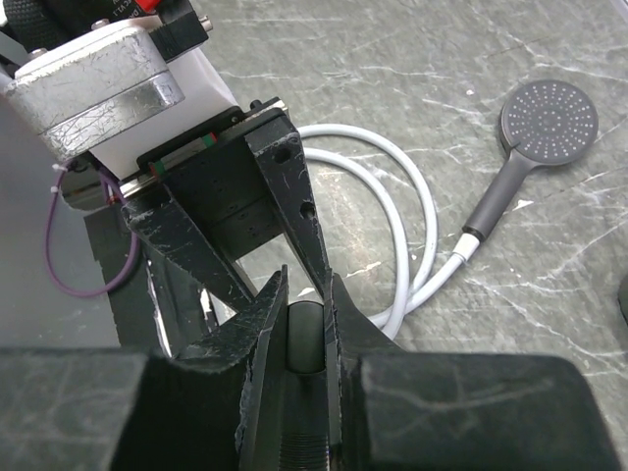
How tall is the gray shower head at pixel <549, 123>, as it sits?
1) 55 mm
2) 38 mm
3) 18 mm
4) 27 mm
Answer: 2
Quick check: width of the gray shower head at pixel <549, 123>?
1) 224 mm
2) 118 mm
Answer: 2
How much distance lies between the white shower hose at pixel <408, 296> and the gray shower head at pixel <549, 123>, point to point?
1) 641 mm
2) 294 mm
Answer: 2
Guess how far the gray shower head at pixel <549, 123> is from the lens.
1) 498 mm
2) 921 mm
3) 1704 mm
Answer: 1
